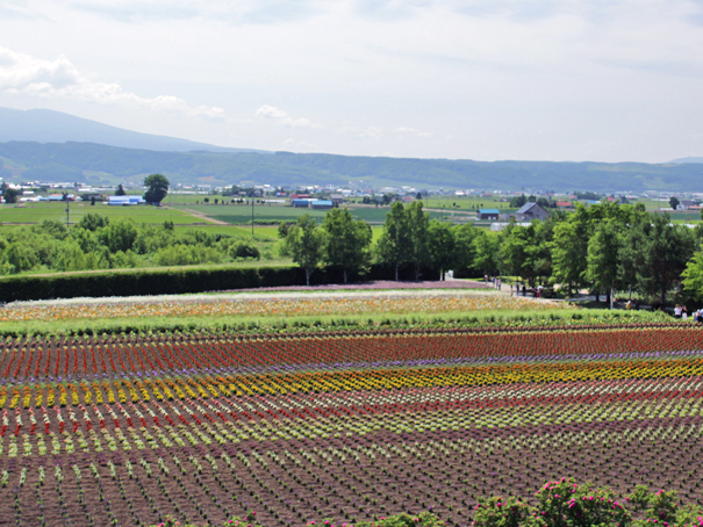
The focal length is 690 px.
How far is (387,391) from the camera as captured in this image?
2405 centimetres

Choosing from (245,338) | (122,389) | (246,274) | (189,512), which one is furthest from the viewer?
(246,274)

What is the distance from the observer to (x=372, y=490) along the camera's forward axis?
14942 mm

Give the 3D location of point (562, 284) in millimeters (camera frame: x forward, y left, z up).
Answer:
(61018, -19049, -1939)

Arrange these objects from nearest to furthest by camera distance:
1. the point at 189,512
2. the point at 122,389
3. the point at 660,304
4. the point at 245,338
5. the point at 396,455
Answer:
the point at 189,512
the point at 396,455
the point at 122,389
the point at 245,338
the point at 660,304

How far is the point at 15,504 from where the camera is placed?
14.5 m

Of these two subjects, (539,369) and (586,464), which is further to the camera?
(539,369)

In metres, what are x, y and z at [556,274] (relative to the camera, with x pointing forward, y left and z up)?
(58.02, -17.50, -0.95)

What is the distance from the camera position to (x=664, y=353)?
3104cm

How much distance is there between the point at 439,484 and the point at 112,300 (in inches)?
1625

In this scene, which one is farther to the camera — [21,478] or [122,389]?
[122,389]

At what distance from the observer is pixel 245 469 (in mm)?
16204

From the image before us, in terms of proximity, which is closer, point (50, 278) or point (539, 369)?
point (539, 369)

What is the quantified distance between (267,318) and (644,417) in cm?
2428

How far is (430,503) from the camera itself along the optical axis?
14242 mm

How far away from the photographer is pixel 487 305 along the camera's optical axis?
1836 inches

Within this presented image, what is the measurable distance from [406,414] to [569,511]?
357 inches

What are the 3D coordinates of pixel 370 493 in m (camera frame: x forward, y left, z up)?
(14.79, -0.41, -4.94)

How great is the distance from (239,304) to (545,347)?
22.1m

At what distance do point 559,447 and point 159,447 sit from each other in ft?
33.1

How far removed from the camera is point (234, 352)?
3165cm

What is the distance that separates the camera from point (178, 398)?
23.4 meters

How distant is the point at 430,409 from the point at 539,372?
7.65 meters
